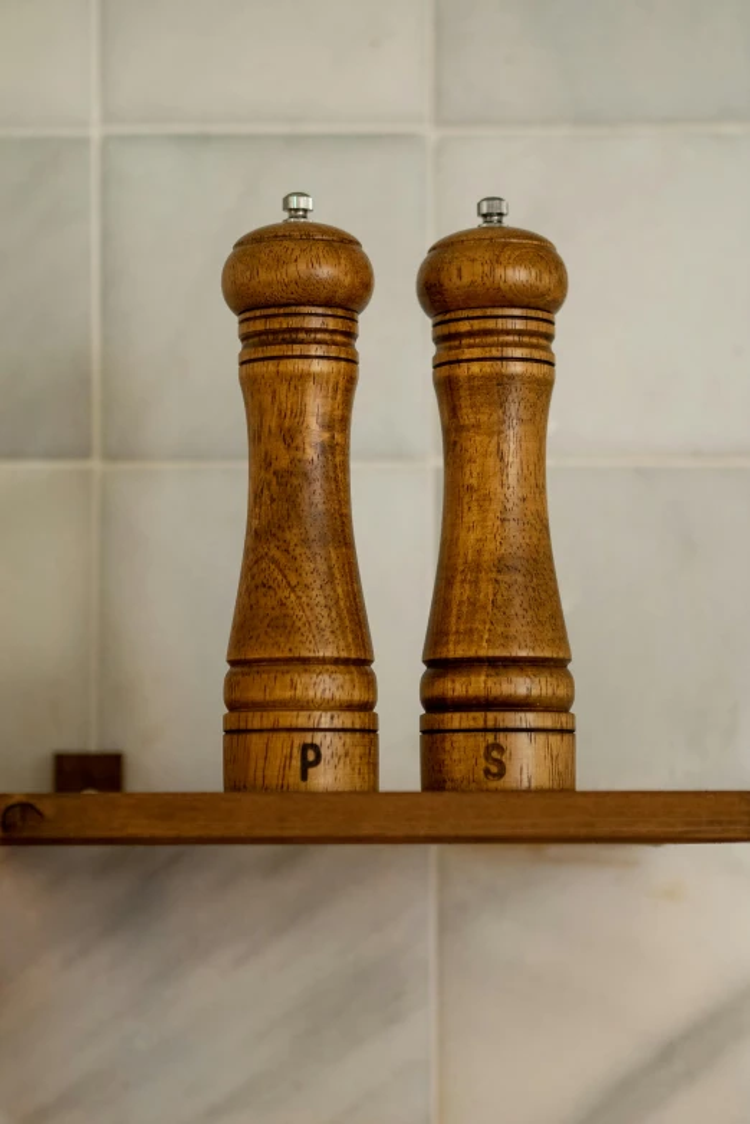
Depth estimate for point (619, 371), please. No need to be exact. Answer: Roughly 102 cm.
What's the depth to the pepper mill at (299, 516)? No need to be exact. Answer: Roughly 87 cm.
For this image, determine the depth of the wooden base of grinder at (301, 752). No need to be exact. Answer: Roughly 84 cm.
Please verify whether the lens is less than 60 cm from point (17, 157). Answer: No.
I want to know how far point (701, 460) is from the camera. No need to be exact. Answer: Roughly 102 cm.
